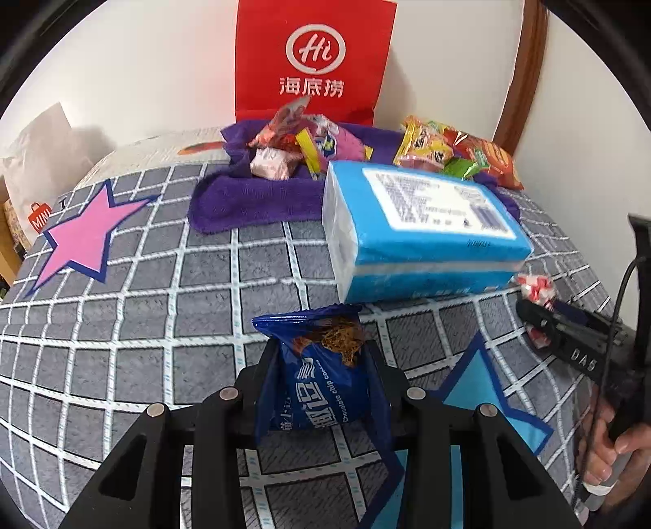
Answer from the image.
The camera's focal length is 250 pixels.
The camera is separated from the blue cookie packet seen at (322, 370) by 10 cm.
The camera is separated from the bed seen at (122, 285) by 14 cm.
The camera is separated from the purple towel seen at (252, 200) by 18 cm.
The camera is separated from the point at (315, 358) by 10 cm.
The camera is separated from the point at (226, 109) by 36 cm.
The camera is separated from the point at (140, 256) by 16 cm.
